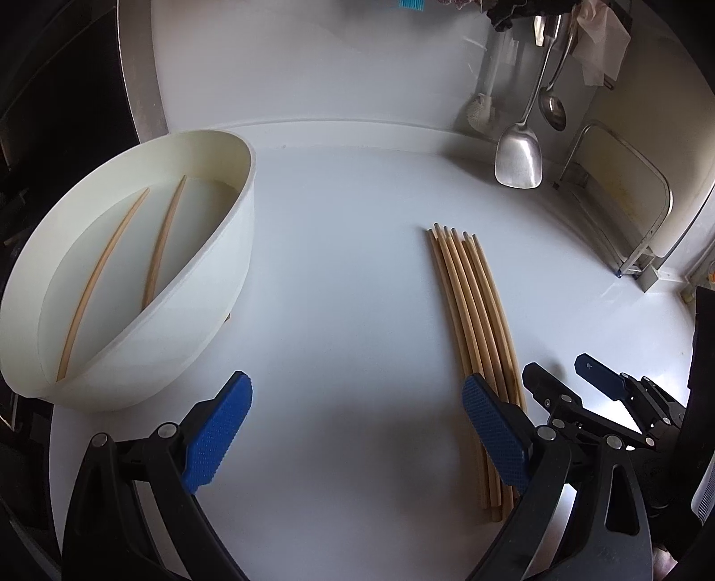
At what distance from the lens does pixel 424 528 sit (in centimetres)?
11.6

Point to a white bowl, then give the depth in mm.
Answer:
(210, 277), 128 mm

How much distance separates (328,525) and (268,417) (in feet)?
0.249

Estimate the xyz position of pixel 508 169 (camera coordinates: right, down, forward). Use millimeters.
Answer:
(210, -181, 309)

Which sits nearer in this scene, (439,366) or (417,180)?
(439,366)

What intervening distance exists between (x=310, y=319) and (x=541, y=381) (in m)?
0.163

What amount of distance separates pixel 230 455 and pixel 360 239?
0.200 m

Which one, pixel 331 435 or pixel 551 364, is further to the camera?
pixel 551 364

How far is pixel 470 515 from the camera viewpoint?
12.0 cm

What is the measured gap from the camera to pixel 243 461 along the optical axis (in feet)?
0.434

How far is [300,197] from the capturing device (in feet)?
0.901

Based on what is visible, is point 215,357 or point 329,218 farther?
point 329,218

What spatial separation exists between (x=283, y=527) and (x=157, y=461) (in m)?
0.106

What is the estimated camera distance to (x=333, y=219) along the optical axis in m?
0.256

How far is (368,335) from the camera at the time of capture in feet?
0.621

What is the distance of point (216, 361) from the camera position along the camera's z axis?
0.546 ft

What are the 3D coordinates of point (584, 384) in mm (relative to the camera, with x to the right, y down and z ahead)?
(204, 76, 174)

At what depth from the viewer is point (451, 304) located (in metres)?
0.209
